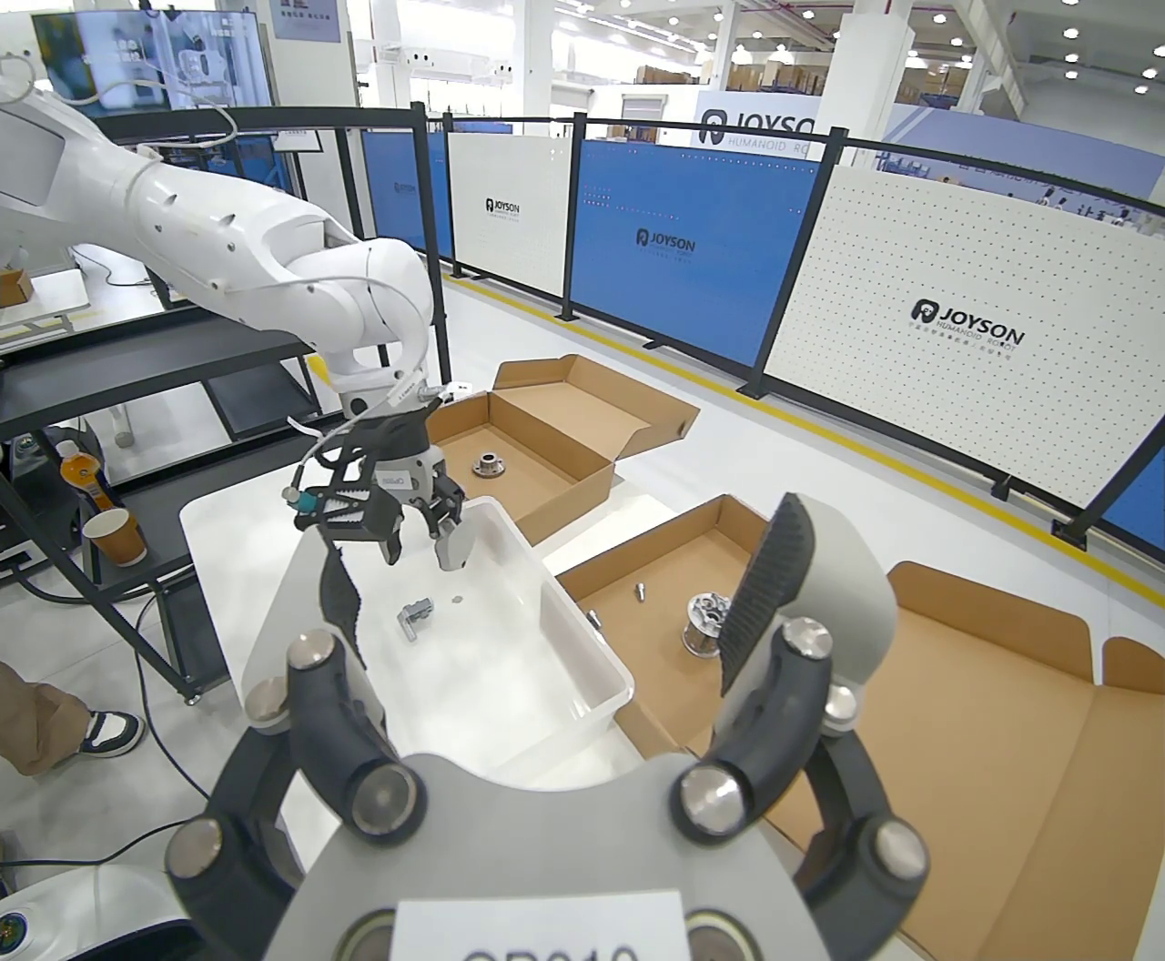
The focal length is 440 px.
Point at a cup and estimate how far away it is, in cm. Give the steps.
Pixel: (115, 531)
Edge pixels: (97, 514), (142, 559)
Apparent size = sqrt((142 - 97)^2 + (559 - 514)^2) = 64 px
Physical size: about 11.1 cm
Depth = focal length * physical size / apparent size = 440 * 11.1 / 64 = 76.3 cm
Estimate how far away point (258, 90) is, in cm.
248.5
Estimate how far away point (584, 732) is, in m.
0.38
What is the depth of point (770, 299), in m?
1.92
